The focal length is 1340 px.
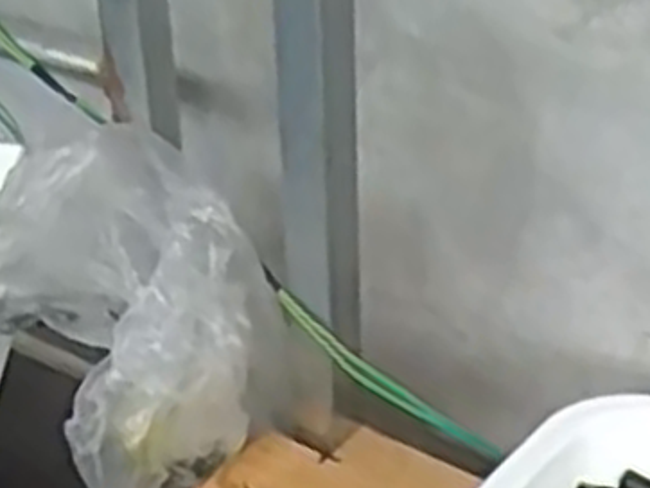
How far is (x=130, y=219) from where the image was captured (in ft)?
2.04

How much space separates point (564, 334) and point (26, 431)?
0.30 m

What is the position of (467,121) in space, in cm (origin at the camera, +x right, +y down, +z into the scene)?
(6.7, -5.8, 64.2)

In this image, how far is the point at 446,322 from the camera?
28.05 inches

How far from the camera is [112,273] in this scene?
0.63 metres

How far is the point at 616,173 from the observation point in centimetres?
61.0

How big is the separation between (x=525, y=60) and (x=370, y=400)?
0.18 metres

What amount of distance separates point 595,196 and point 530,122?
0.04 meters

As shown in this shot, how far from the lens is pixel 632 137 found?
595 mm

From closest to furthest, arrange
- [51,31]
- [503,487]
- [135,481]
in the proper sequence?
[503,487], [135,481], [51,31]

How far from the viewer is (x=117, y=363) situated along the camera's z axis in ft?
2.00

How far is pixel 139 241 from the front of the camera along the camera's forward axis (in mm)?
627

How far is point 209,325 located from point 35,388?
7.17 inches

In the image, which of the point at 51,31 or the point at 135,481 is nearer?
the point at 135,481

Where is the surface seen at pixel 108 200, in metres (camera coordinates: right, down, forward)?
(-0.102, -0.021, 0.625)

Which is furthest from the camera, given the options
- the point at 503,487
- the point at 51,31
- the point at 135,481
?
the point at 51,31

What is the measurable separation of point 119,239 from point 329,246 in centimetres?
10.1

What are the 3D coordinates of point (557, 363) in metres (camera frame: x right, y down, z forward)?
(0.113, 0.058, 0.671)

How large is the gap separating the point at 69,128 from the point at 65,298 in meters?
0.14

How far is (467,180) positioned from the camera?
2.171ft

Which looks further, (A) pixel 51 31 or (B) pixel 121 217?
(A) pixel 51 31

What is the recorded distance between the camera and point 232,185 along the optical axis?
74.8 centimetres
